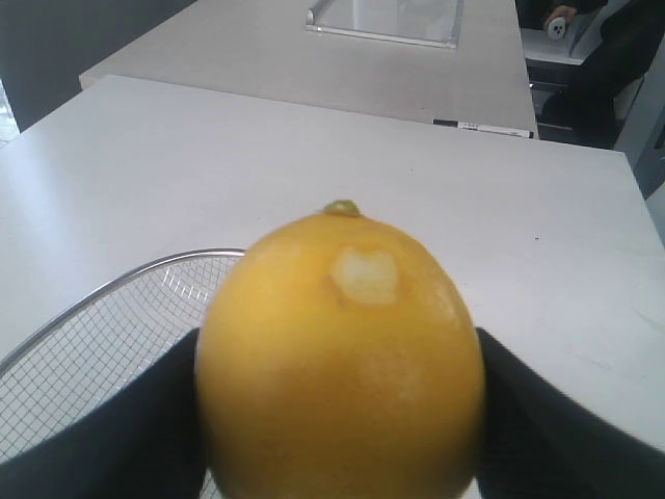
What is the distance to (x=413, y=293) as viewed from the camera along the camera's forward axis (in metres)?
0.085

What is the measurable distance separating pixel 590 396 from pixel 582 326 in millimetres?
71

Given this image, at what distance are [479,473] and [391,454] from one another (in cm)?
3.1

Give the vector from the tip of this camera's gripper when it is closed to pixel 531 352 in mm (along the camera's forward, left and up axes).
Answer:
(295, -160, -70)

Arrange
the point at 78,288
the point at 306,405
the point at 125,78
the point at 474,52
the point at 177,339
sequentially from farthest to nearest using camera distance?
the point at 474,52 > the point at 125,78 > the point at 78,288 > the point at 177,339 > the point at 306,405

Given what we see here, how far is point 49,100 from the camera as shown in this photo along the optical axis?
1126mm

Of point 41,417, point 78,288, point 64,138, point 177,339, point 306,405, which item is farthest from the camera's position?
point 64,138

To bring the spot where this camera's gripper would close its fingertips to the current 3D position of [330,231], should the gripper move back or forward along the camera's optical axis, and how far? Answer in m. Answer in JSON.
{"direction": "back", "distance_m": 0.028}

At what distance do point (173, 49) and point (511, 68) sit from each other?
64.1 centimetres

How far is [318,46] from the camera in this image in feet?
3.349

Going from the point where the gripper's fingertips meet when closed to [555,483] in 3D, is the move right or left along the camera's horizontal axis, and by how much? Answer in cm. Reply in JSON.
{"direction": "right", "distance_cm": 2.8}

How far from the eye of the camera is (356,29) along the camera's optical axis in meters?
1.096

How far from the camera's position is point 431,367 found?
0.081m

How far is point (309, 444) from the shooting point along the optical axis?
76 millimetres

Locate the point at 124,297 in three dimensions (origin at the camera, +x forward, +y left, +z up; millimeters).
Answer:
(383, 154, -53)

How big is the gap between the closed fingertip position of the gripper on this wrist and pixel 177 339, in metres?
0.300

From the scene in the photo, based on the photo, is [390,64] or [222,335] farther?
[390,64]

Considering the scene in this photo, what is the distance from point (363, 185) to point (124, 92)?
1.441 ft

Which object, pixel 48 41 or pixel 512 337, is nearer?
pixel 512 337

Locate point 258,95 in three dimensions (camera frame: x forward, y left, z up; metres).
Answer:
(0.825, 0.117, 0.211)

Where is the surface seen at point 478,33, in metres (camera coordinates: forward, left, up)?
(1.088, -0.311, 0.406)

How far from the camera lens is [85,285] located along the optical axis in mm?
460

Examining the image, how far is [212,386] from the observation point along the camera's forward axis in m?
0.085

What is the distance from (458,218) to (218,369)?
498mm

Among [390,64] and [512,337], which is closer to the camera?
[512,337]

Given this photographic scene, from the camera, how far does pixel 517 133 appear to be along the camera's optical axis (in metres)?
0.739

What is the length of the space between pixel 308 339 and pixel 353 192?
516 millimetres
